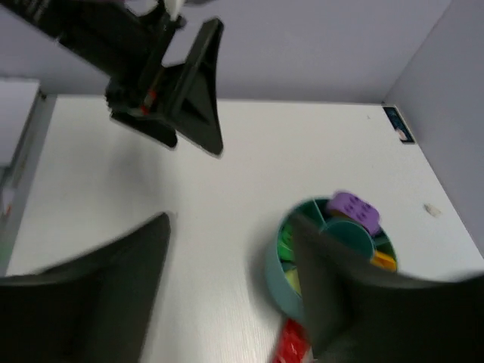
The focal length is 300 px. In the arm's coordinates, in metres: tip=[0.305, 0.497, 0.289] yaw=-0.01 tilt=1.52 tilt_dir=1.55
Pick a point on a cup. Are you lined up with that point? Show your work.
Cup: pixel (349, 234)
Going straight down, the gripper lands at: (198, 326)
Gap right in the image ≈ 0.166 m
Gap up in the image ≈ 0.089 m
Image right, in the arm's axes = (cos(yaw), sin(yaw)) = (cos(-0.01), sin(-0.01)) = (1.000, -0.010)
Image up, in the arm's axes = (-sin(yaw), cos(yaw)) = (0.010, 1.000)
Move = gap right × image right + gap up × image up = 0.166 × (1.000, -0.010) + 0.089 × (0.010, 1.000) = (0.167, 0.087) m
Target = tip + move = (0.305, 0.497) + (0.167, 0.087) = (0.472, 0.584) m
Length of the move = √(0.167² + 0.087²) = 0.188 m
Lined up (within 0.02 m)? 0.188 ≥ 0.02, so no
